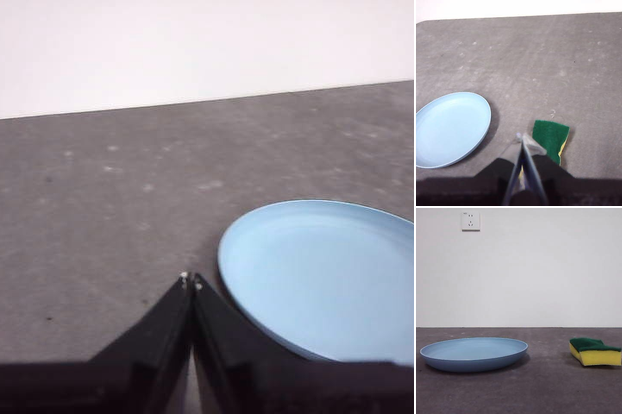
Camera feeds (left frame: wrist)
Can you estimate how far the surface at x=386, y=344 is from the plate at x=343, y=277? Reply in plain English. The distance from the plate at x=343, y=277 to the surface at x=386, y=344 is 71 millimetres.
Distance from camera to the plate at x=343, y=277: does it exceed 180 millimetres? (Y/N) Y
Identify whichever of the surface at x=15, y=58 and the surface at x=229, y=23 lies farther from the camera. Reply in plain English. Checking the surface at x=15, y=58 against the surface at x=229, y=23, the farther from the camera turns out to be the surface at x=229, y=23.
